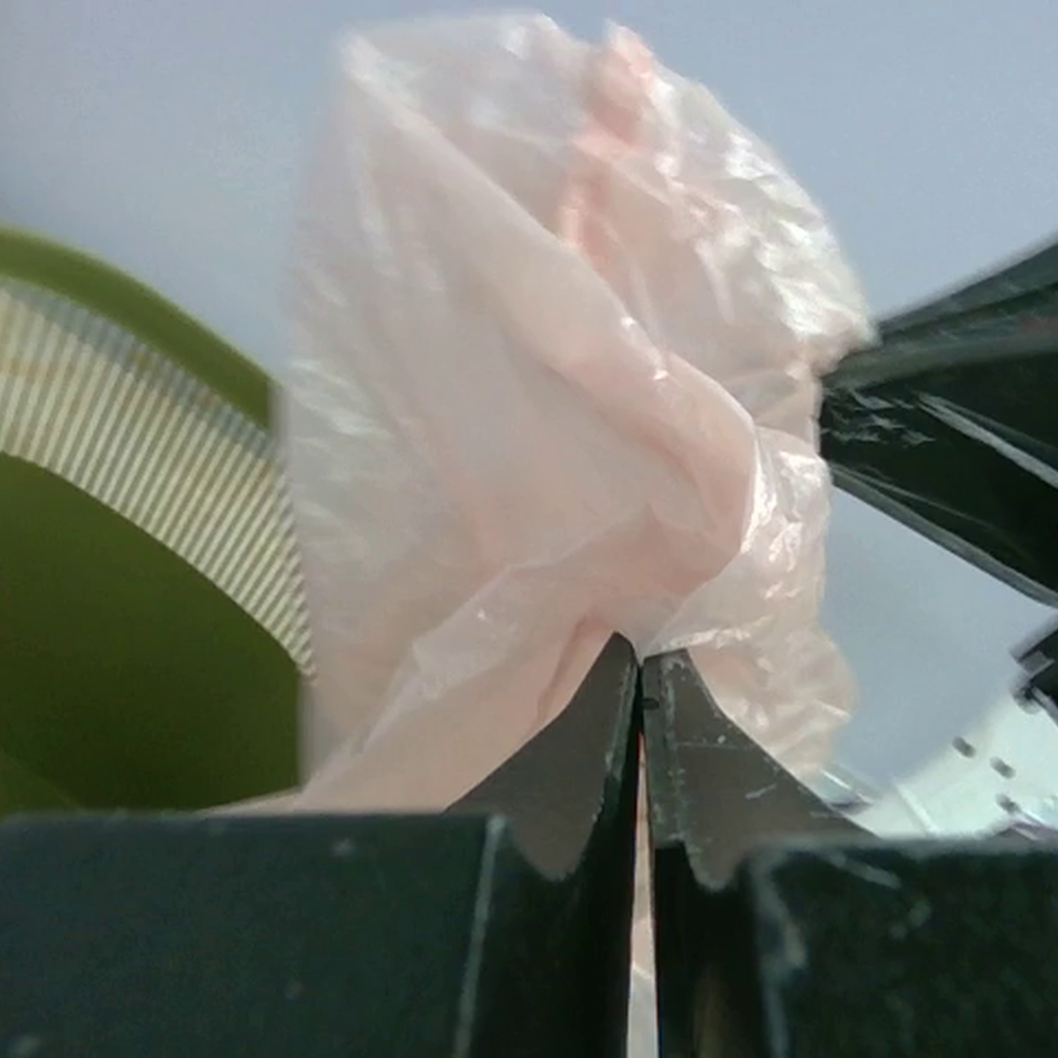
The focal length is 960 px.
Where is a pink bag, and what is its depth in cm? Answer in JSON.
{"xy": [578, 296], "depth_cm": 16.4}
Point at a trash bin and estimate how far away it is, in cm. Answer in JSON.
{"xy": [1, 640], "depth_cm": 45.4}
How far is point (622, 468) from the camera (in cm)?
16.3
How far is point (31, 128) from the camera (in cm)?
69.7
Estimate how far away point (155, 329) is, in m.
0.359
